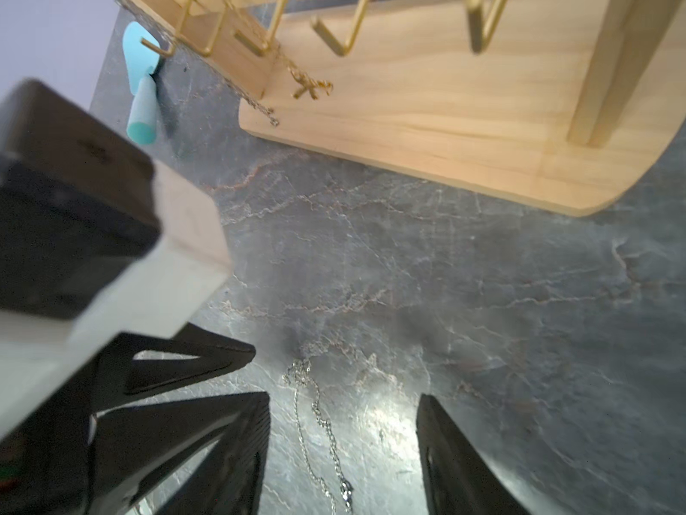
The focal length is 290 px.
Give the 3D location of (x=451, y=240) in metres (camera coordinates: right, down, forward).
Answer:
(0.053, -0.008, 0.143)

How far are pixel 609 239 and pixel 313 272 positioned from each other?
0.470 ft

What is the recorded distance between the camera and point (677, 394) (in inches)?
3.87

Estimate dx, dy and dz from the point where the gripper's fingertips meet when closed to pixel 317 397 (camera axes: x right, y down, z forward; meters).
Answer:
(-0.015, 0.028, 0.075)

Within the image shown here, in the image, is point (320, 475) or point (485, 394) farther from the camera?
point (320, 475)

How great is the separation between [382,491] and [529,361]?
9.2 cm

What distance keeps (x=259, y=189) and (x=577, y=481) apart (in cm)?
22.9

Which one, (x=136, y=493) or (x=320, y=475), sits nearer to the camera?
(x=136, y=493)

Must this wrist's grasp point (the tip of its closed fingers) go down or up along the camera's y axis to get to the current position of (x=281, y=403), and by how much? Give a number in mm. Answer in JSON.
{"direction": "down", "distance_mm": 38}

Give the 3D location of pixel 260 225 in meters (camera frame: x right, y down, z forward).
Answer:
(-0.063, -0.023, 0.218)

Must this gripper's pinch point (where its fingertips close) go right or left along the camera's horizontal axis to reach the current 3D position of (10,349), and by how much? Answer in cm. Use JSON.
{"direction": "left", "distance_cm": 6.0}

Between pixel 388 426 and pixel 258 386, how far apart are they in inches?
3.70

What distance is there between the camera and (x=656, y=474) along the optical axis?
0.10m

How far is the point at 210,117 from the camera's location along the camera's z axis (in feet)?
0.91

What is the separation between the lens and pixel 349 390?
0.16m

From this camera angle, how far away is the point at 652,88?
10.2 centimetres

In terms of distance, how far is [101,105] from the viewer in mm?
462

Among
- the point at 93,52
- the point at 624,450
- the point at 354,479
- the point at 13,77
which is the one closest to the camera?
the point at 624,450

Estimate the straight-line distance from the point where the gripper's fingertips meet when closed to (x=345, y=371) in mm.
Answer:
69

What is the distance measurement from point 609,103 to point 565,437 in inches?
4.33

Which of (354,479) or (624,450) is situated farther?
(354,479)

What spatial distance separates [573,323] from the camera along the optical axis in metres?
0.12

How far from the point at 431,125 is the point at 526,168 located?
49 mm

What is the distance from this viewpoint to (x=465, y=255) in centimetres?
13.9

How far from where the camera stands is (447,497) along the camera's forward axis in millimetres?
78

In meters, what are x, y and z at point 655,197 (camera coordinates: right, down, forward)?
(0.115, -0.020, 0.107)

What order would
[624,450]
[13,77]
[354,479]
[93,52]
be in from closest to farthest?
[624,450] → [354,479] → [13,77] → [93,52]
